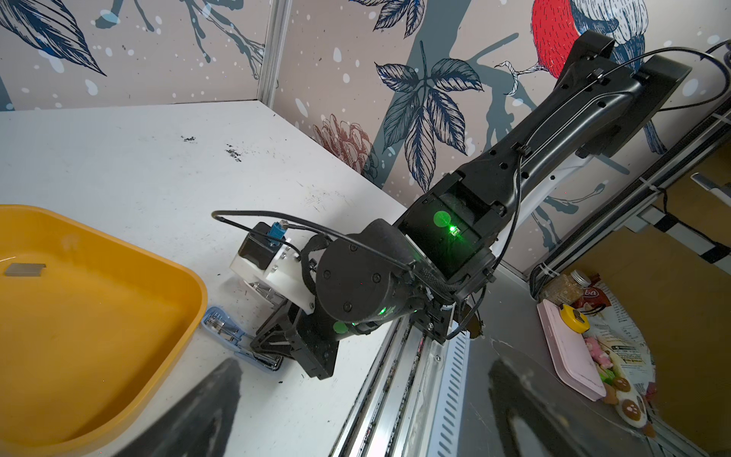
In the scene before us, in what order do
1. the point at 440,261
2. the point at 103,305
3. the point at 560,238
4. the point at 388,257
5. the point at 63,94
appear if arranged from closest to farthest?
the point at 388,257 < the point at 440,261 < the point at 103,305 < the point at 63,94 < the point at 560,238

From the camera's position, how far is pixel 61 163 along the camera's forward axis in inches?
15.66

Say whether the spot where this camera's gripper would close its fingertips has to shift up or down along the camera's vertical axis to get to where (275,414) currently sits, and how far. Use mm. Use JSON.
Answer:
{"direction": "down", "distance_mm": 151}

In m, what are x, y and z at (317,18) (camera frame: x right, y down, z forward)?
(-0.130, -0.535, 0.721)

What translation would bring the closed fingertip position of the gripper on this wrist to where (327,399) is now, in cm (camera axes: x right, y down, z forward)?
(-4.4, 15.6, 22.8)

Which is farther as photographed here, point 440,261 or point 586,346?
point 586,346

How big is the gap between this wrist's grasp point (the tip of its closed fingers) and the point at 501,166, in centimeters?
21.7

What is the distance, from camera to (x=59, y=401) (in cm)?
23.0

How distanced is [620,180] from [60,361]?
956 millimetres

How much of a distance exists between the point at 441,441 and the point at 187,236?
0.457 metres

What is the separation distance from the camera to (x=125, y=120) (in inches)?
20.69

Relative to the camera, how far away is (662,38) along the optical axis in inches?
18.38

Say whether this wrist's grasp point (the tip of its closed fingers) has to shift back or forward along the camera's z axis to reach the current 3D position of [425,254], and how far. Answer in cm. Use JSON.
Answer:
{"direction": "forward", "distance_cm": 14.7}

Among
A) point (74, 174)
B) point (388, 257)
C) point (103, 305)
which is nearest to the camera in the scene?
point (388, 257)

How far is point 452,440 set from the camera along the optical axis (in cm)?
34.7

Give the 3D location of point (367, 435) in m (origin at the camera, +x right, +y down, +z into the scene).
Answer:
(0.004, 0.244, 0.315)

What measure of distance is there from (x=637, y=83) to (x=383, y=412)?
42.3cm

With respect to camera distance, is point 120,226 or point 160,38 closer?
point 120,226

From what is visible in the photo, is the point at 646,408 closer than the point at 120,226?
No

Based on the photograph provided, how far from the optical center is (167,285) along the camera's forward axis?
1.003 ft

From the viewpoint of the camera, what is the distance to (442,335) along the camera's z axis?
0.453 m

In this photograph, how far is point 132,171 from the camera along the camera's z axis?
0.442 m

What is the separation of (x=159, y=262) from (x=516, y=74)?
726mm

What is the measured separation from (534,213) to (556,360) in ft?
1.084

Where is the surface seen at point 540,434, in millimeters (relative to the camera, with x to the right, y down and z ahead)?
(46, 52, 67)

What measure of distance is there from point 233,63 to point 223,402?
35.26 inches

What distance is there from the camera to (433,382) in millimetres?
396
